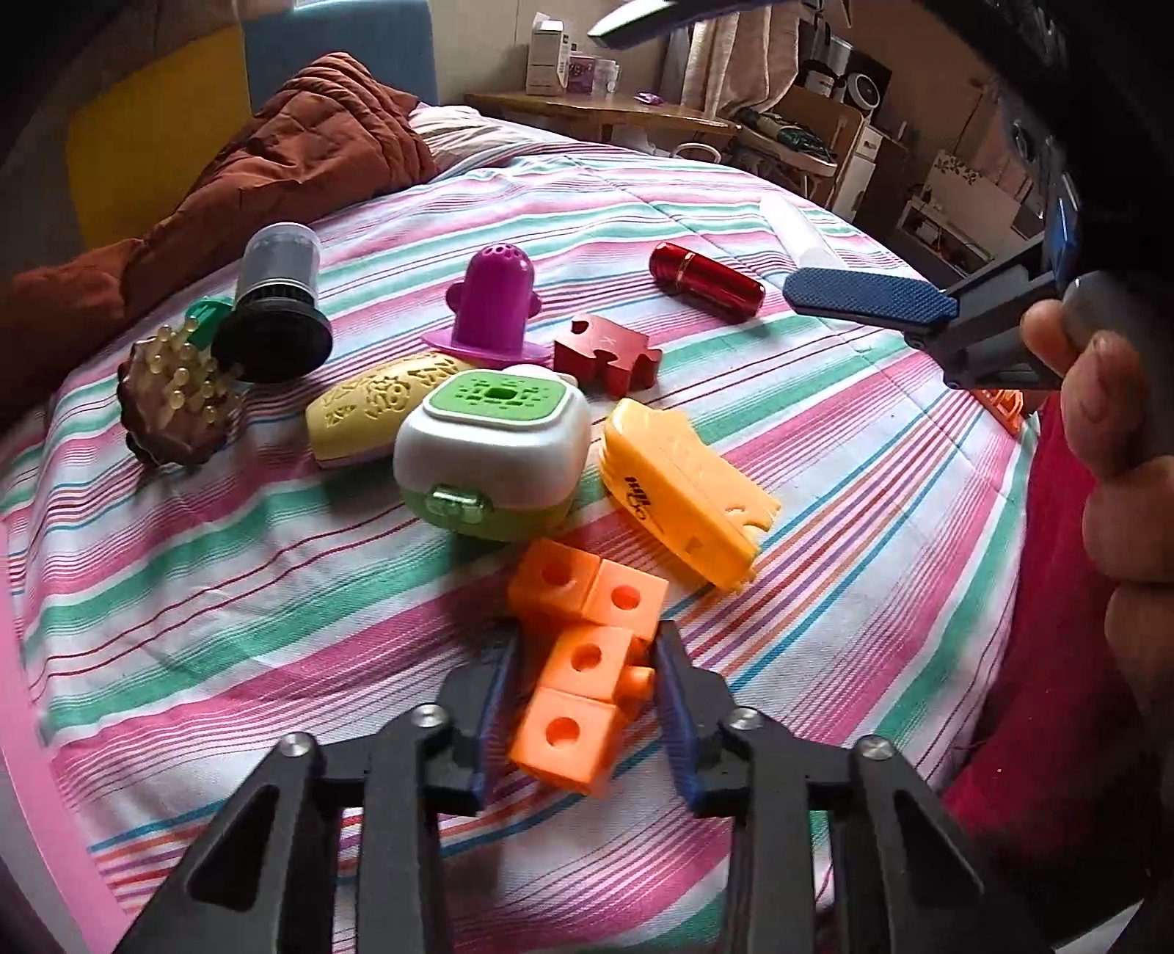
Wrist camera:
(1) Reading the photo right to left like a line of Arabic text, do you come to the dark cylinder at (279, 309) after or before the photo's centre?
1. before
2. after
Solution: 2.
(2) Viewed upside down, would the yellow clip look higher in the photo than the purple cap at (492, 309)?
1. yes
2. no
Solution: 1.
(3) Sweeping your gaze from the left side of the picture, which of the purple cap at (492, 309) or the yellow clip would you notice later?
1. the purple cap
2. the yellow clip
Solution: 2.
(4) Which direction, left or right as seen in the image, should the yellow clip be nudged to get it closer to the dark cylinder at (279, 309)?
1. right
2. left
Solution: 2.
